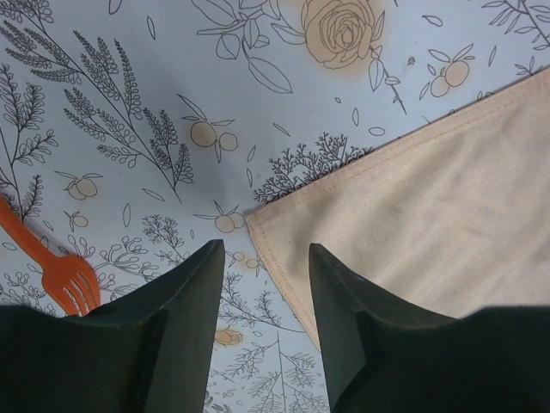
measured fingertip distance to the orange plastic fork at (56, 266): 0.105 m
